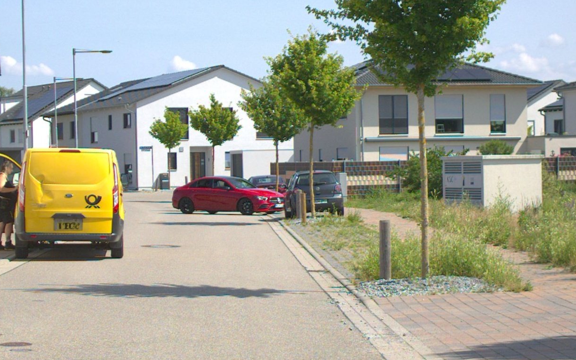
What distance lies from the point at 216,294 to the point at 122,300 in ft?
4.90

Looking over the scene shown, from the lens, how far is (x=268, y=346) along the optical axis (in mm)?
14626

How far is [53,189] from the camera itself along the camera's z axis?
93.0 feet

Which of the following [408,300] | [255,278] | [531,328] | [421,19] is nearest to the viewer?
[531,328]

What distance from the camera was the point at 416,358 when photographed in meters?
13.8

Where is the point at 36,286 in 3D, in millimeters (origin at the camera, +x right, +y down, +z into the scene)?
(-3439, 1444, 21947)

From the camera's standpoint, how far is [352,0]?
21408mm

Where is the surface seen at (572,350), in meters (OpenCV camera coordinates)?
(2.42, 1.45, 13.81)

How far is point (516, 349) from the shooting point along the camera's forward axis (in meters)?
14.2

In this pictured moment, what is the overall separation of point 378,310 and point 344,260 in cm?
997

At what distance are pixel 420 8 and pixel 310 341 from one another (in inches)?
269

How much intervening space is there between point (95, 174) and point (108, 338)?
13.3 meters

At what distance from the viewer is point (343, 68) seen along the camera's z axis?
151 feet

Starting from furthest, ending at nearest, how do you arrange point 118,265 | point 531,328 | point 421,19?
point 118,265, point 421,19, point 531,328

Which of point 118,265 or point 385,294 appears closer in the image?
point 385,294

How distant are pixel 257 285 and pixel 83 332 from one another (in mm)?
6953

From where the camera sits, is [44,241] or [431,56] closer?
[431,56]

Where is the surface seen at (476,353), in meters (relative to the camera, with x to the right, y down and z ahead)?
(1.63, 1.49, 13.99)

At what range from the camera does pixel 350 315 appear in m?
18.1

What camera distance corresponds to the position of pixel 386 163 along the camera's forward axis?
69141 millimetres

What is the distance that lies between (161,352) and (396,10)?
26.6 ft

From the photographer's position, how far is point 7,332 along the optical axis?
15.6 meters

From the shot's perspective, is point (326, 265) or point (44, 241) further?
point (44, 241)
